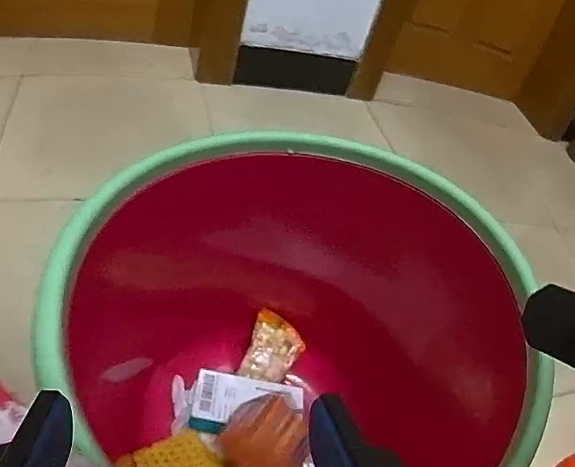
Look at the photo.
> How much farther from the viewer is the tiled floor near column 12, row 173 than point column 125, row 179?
68.6 cm
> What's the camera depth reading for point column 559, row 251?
128.2 cm
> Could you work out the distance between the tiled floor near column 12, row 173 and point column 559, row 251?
141.1 cm
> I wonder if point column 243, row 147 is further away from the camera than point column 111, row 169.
nope
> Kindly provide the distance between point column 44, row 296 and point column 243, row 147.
14.4 cm
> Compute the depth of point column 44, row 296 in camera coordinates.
18.7 cm
